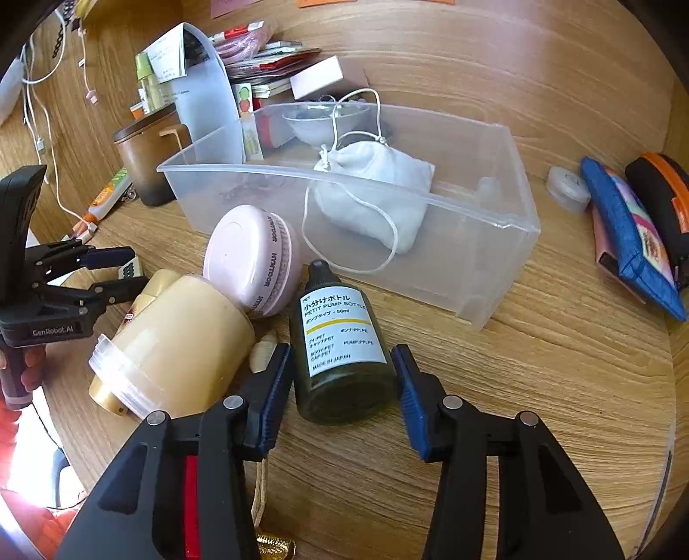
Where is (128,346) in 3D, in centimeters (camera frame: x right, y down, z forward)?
(-8.2, 2.3, 7.7)

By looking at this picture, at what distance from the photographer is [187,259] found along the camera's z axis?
198mm

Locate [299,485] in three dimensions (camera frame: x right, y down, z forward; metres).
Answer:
(-0.019, 0.092, 0.097)

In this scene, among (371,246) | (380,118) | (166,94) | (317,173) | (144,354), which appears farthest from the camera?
(166,94)

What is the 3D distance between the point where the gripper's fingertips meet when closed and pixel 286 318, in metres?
0.048

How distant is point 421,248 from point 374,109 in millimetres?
172

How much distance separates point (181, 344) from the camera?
90mm

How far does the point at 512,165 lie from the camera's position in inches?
4.80

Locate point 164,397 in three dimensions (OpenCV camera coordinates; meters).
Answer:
(-0.064, 0.041, 0.076)

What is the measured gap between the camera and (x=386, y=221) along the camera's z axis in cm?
11.9

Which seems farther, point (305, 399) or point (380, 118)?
point (380, 118)

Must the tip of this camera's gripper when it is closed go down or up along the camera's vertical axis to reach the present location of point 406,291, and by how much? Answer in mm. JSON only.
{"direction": "up", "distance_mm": 34}

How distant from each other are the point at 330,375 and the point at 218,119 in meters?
0.351

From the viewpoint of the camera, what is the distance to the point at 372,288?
16.7 centimetres

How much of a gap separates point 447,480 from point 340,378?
0.160ft

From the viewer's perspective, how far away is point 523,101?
0.202 m

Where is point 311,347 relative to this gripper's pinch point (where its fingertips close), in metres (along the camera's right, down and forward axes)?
(-0.012, -0.014, -0.031)

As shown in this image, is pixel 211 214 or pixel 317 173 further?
pixel 211 214

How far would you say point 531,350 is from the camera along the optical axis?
0.129 metres

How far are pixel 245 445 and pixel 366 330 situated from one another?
6.1cm

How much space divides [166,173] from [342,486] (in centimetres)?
24.0

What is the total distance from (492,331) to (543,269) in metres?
0.086

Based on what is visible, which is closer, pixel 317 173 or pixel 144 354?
pixel 144 354

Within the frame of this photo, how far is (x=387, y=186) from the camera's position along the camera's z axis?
104 millimetres

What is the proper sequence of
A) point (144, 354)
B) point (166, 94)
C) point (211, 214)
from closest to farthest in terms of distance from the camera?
point (144, 354) → point (211, 214) → point (166, 94)

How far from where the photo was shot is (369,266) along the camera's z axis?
0.503 feet

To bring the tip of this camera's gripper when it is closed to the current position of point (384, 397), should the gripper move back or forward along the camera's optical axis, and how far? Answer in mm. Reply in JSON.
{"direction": "back", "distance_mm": 34}
